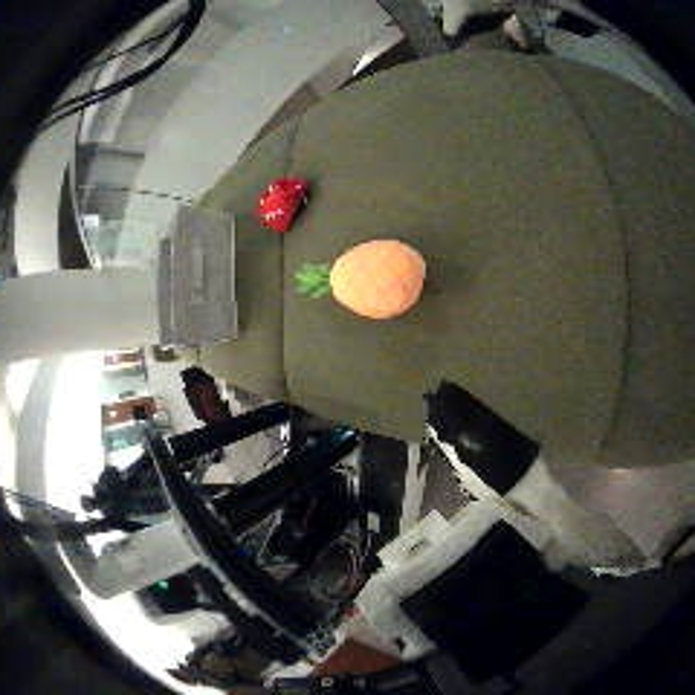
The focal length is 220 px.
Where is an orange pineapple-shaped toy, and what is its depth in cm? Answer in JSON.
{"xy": [377, 279], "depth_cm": 20.2}
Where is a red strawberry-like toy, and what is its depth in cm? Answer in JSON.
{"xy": [282, 204], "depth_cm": 31.7}
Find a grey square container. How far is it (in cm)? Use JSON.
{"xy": [195, 276], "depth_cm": 40.1}
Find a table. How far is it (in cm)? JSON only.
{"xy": [537, 218], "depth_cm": 19.5}
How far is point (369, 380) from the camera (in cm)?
33.3
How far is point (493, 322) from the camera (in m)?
0.238
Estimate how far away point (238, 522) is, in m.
0.212
